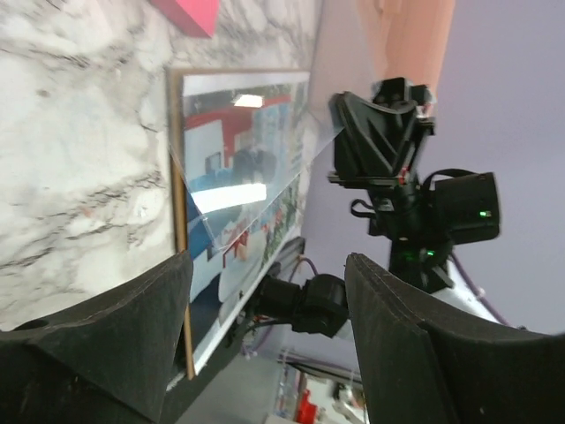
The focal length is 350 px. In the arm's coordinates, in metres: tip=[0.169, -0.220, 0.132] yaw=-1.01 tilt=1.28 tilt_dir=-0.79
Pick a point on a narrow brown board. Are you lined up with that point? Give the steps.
Narrow brown board: at (177, 159)
Going straight down, the gripper lands at: (50, 210)
Error right in the picture ~ 0.104 m
Error up in the picture ~ -0.025 m (measured in the arm's xy plane; from this camera angle, the point appears above the landing spot)
Picture right, in the arm's axes = (cos(yaw), sin(yaw)) = (cos(-1.01), sin(-1.01)) = (0.532, -0.847)
Picture up, in the arm's axes = (-sin(yaw), cos(yaw)) = (0.847, 0.532)
Move = error right * picture right + error up * picture up = 0.104 * (0.532, -0.847) + (-0.025) * (0.847, 0.532) = (0.034, -0.101) m
Goal = tip + move = (0.169, -0.220) + (0.034, -0.101) = (0.203, -0.321) m
Distance to move = sqrt(0.034**2 + (-0.101)**2) = 0.107 m
Lined up (within 0.02 m)? 0.107 >= 0.02, so no
